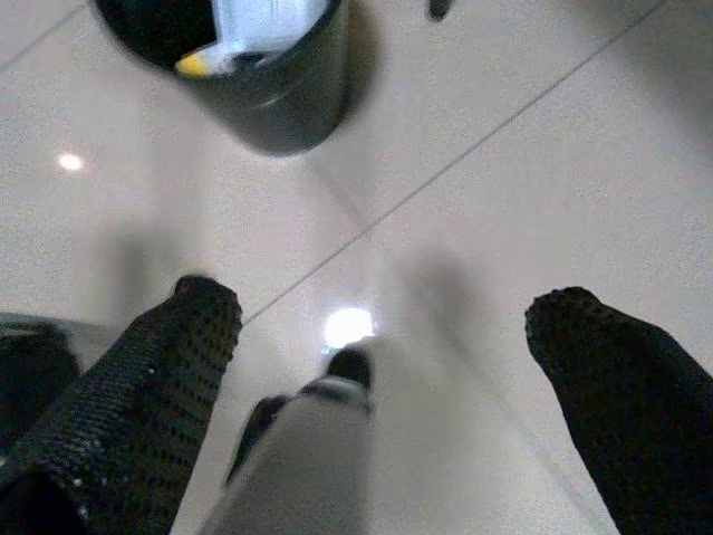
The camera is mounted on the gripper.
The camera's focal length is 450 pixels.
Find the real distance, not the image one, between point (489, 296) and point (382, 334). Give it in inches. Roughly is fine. ~6 in
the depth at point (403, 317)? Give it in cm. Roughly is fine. ~61 cm
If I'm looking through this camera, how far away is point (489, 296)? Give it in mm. ~610 mm
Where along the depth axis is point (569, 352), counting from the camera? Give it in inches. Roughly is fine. ~3 in
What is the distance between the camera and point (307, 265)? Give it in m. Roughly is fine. ~0.62 m
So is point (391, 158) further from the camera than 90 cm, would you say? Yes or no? no
